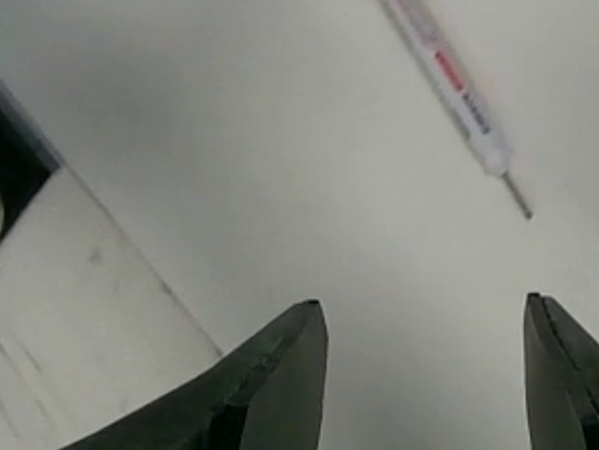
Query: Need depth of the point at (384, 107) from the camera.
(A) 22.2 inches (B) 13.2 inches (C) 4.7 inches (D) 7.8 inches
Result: (B) 13.2 inches
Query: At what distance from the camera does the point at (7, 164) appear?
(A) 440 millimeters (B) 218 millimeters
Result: (A) 440 millimeters
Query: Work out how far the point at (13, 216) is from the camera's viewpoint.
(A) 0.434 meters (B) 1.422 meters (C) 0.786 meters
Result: (A) 0.434 meters
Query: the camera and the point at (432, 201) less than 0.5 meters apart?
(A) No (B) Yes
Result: (B) Yes
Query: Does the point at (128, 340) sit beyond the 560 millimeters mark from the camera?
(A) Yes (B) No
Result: (B) No
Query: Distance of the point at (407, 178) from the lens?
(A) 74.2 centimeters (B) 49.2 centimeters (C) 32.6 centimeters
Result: (C) 32.6 centimeters
